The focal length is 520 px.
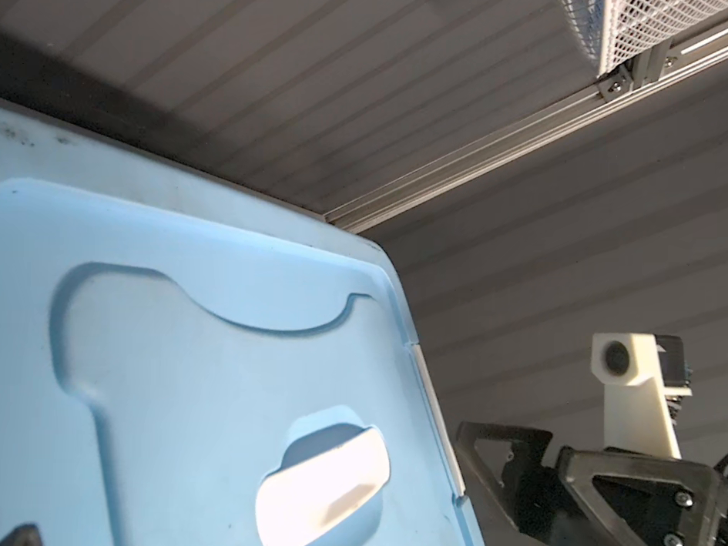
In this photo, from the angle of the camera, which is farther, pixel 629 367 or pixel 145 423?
pixel 629 367

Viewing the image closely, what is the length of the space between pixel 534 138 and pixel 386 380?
1.776 feet

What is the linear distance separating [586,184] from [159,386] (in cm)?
69.4

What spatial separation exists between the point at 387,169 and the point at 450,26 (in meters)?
0.287

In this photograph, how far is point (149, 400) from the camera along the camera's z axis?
0.145m

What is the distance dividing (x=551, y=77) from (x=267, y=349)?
1.862ft

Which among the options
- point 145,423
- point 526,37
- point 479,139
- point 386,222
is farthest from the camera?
point 386,222

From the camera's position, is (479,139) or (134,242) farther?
(479,139)

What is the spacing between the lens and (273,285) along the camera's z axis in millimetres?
231

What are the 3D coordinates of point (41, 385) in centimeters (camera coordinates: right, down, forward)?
(-7.8, 2.5, 11.7)

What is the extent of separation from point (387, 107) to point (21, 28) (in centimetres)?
36.6

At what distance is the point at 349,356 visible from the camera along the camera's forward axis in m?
0.273

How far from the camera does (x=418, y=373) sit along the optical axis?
0.353 metres

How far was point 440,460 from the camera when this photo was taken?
341mm

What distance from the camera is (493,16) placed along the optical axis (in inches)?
19.08

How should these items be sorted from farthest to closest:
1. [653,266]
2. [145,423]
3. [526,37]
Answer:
[653,266]
[526,37]
[145,423]

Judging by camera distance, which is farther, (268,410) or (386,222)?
(386,222)

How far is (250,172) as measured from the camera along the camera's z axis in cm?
61.6

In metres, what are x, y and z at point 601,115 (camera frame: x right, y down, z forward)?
(0.305, -0.194, 0.720)

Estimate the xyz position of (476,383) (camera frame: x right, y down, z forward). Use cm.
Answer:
(15.4, 14.6, 77.3)

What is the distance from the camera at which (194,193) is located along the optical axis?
193 mm

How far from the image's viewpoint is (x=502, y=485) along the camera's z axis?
37.9 cm

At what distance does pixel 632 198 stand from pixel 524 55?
0.249m
